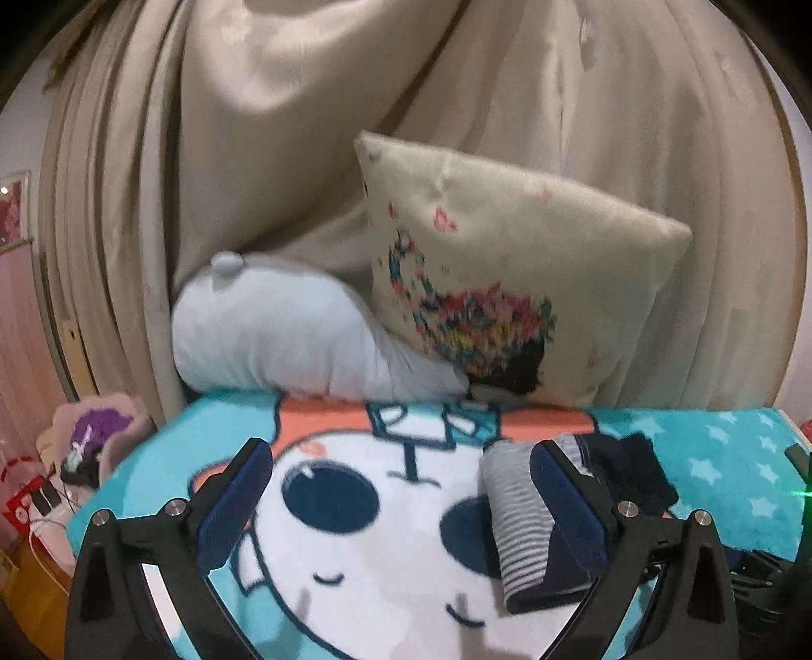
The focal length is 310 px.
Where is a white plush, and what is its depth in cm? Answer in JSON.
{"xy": [260, 322], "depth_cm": 33.5}
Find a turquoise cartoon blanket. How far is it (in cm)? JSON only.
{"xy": [359, 555], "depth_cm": 20.3}
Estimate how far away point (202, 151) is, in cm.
29.0
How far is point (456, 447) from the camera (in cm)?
32.2
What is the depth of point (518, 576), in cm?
14.9
